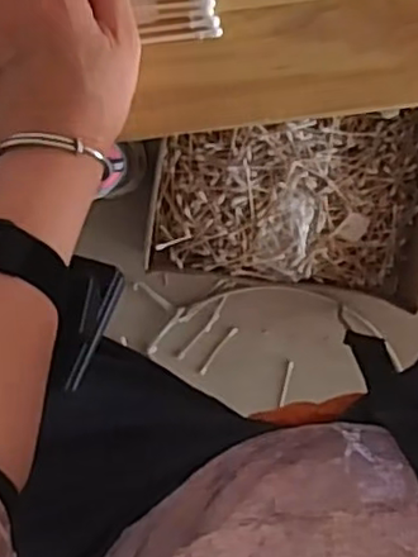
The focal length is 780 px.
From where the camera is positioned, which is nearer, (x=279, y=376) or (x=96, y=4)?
(x=96, y=4)

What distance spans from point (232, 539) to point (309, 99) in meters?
0.246

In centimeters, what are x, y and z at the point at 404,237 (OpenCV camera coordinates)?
(22.5, -4.8, 91.9)

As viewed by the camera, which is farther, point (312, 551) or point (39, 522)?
point (39, 522)

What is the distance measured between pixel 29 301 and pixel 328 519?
0.157m

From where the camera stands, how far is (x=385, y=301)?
0.899 m

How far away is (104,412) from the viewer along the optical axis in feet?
1.623

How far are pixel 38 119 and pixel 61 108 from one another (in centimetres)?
1.3

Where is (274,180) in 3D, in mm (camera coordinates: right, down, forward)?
(71, -108, 860)

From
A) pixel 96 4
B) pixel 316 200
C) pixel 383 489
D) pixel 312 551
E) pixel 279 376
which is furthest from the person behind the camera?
pixel 279 376

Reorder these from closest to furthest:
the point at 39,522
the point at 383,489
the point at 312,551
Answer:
the point at 312,551 < the point at 383,489 < the point at 39,522

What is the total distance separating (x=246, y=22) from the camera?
41.2 cm

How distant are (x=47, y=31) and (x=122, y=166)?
0.466m

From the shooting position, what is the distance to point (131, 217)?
912 mm

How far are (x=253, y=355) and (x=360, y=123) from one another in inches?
11.83

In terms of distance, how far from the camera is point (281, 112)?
424 mm

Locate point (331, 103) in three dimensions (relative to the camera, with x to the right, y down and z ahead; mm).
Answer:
(65, -94, 422)

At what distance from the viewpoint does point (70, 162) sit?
1.239ft

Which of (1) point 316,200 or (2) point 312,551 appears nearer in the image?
(2) point 312,551

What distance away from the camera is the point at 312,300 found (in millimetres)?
941

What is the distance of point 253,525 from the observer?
0.273 metres

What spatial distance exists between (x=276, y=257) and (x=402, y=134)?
20.1 centimetres

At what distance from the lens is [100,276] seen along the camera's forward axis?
1.317ft
